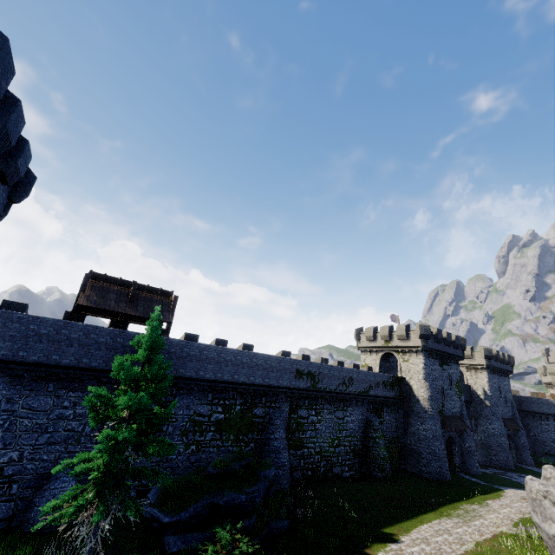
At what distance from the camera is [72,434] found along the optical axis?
16.4 metres

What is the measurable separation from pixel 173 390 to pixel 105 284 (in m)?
9.22

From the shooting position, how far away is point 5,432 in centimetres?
1483

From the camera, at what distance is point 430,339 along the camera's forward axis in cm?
3581

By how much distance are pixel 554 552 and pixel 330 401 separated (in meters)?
18.8

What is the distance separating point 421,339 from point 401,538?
2275 cm

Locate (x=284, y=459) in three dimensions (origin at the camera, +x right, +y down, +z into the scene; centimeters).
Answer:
(60, 1476, 2255)

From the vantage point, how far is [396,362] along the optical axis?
44.8 meters

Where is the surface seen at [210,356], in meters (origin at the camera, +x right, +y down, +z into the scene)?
(-5.24, 6.18, 21.62)

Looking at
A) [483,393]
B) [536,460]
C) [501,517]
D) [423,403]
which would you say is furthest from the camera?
[536,460]

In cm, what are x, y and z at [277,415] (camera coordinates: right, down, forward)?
(-4, 1199, 2406)

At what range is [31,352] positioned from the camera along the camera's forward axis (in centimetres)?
1569

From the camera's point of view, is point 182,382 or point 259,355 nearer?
point 182,382

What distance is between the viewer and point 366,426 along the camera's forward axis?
30.8 meters

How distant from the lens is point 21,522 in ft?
47.6

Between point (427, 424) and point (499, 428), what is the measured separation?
20.3 meters

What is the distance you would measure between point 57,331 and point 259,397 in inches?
606

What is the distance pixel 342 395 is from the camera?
29.0 m

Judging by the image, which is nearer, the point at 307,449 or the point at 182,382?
the point at 182,382

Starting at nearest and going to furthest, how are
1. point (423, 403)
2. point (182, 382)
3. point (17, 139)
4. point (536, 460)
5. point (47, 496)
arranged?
point (17, 139), point (47, 496), point (182, 382), point (423, 403), point (536, 460)

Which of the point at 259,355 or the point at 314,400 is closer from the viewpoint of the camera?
the point at 259,355

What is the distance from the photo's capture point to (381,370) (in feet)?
129

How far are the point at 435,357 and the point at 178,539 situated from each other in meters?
34.6
